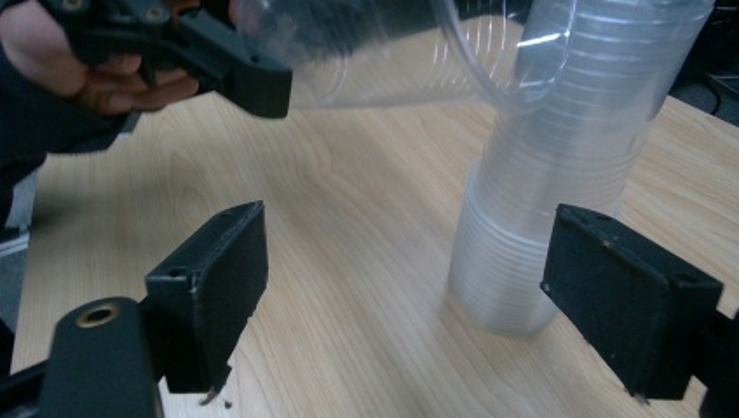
Relative to the camera, the spot at (x=542, y=129) sits at a depth of 13.9 cm.
In this image, the depth of the spot at (x=351, y=199) is roughly 31.3 cm.
The depth of the spot at (x=325, y=202) is 31.2 cm.
